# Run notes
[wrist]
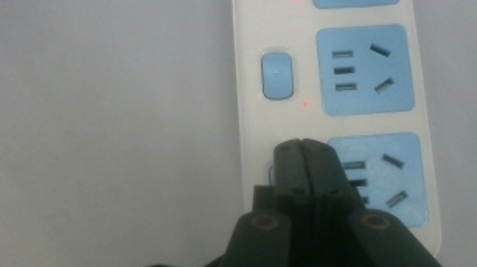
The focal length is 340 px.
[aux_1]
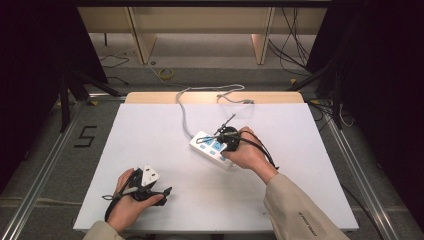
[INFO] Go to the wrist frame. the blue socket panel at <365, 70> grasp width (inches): 1.3
